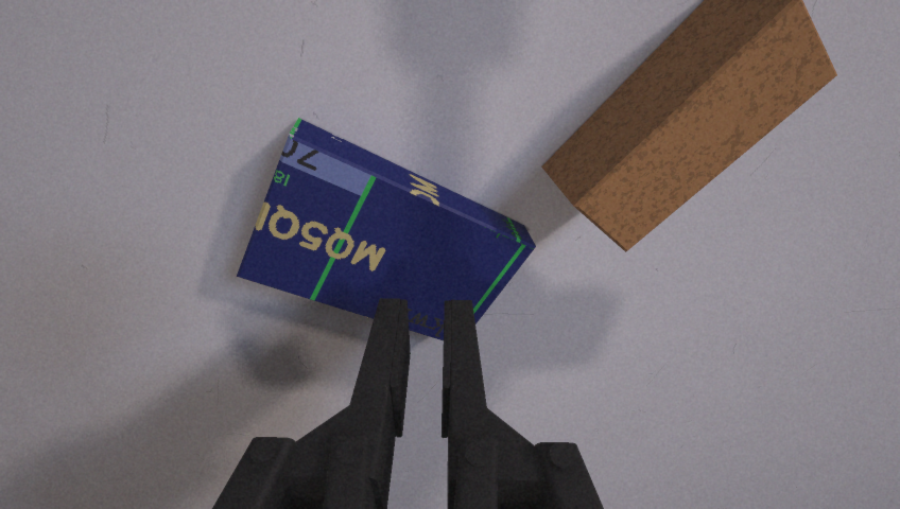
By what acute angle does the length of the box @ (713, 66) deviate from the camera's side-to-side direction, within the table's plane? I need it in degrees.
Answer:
49 deg.
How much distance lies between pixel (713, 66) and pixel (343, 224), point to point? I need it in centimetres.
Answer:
10.1 cm.
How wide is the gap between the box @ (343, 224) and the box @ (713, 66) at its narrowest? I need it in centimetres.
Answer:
1.8 cm.
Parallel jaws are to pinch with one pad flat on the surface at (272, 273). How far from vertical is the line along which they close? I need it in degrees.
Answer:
0 deg.
